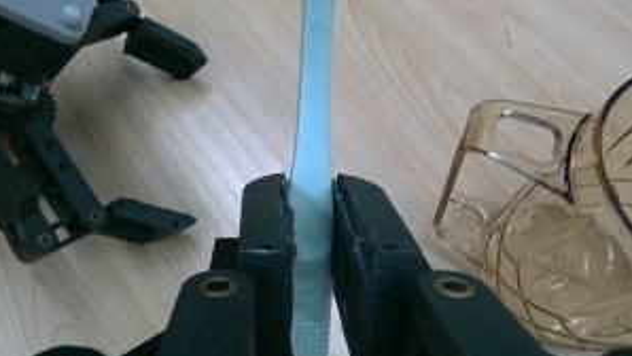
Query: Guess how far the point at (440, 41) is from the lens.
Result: About 0.28m.
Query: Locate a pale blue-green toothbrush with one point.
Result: (310, 143)
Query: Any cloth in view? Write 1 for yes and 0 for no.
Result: 0
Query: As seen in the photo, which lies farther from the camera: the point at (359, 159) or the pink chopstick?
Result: I don't see a pink chopstick.
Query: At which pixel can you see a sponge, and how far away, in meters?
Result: I can't answer that: there isn't a sponge in the photo.
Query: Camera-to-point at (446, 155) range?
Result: About 0.25m.
